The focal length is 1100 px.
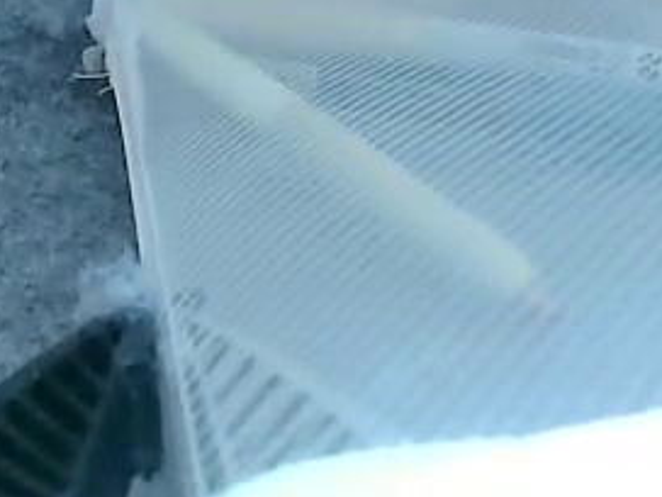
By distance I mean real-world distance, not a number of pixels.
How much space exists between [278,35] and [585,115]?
0.234ft

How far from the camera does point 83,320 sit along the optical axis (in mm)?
259

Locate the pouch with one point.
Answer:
(490, 247)

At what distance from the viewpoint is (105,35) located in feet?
0.866

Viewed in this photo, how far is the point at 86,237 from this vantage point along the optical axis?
260 mm

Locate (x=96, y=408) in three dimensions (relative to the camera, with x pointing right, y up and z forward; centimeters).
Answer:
(-2.6, -1.7, 12.0)

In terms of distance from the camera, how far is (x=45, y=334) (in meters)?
0.258

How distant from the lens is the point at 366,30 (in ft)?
0.846

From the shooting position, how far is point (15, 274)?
0.258 metres

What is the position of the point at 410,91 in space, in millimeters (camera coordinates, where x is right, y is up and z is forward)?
(18, 36, 251)

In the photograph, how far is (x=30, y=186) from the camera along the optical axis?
26.0cm

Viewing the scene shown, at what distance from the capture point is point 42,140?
10.29 inches
